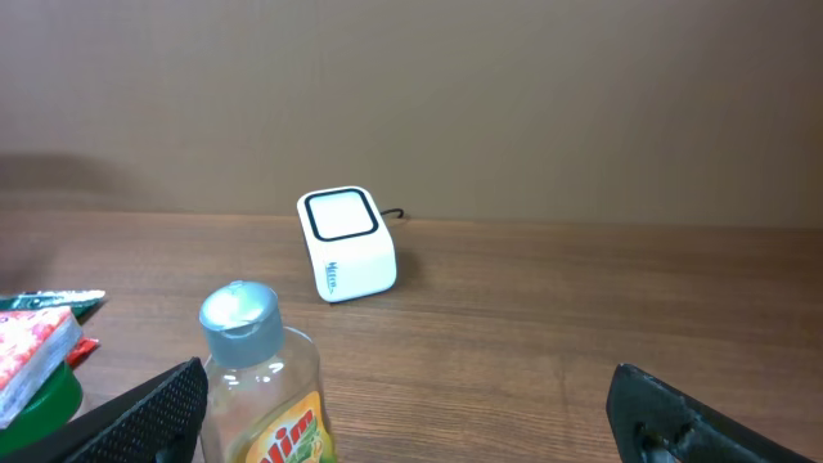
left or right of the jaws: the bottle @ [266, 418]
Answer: left
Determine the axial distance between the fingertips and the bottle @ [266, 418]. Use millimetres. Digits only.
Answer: 58
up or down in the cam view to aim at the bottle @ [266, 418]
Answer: down
